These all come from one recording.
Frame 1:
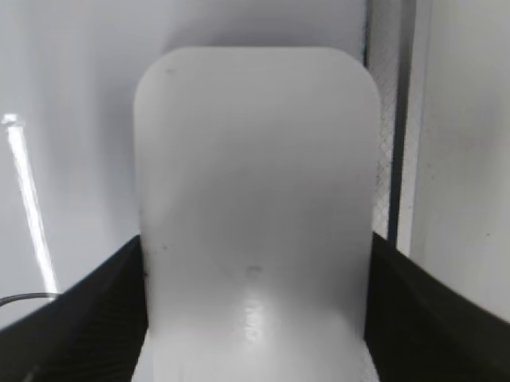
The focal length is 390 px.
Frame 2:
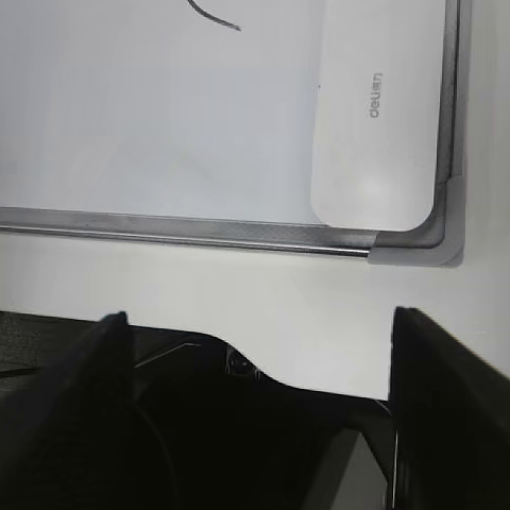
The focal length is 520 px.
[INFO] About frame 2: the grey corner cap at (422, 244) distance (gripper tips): 16.4 centimeters
